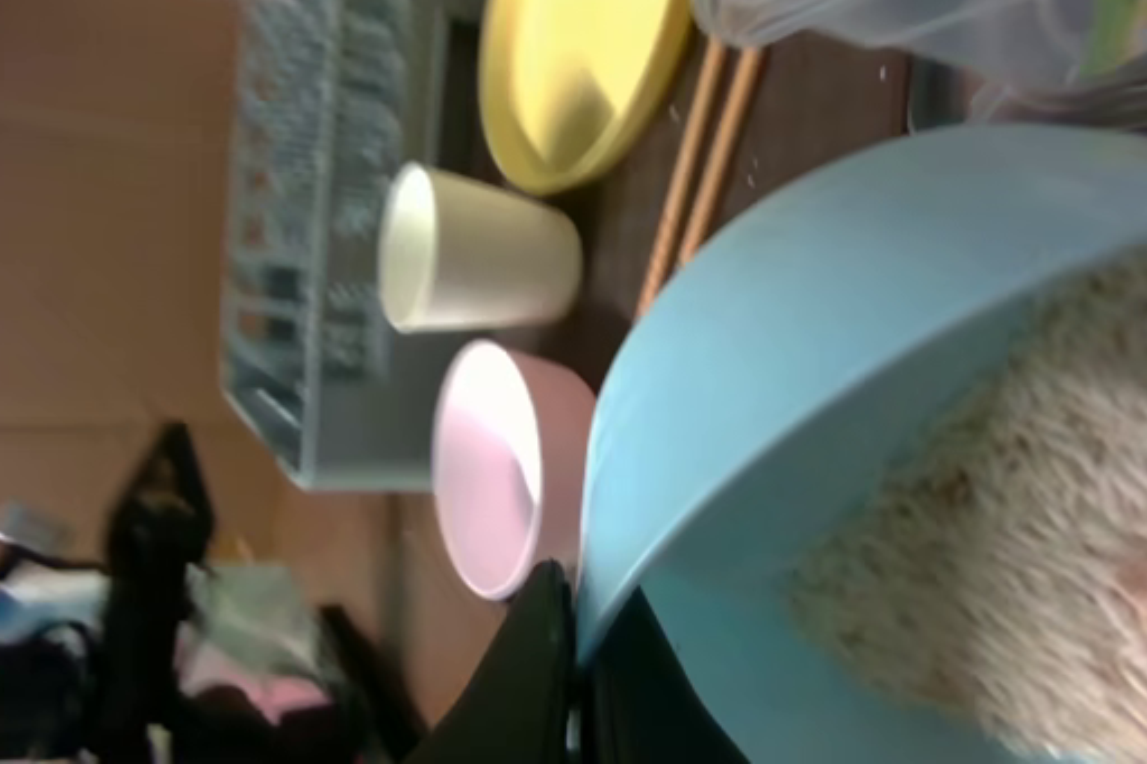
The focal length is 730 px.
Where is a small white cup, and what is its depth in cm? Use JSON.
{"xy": [480, 252], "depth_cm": 32.6}
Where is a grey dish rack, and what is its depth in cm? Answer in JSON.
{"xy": [332, 379], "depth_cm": 45.3}
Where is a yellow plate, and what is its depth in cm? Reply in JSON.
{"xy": [585, 16], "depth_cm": 36.5}
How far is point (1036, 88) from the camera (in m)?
0.177
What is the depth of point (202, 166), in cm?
97.7
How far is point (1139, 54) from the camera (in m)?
0.157
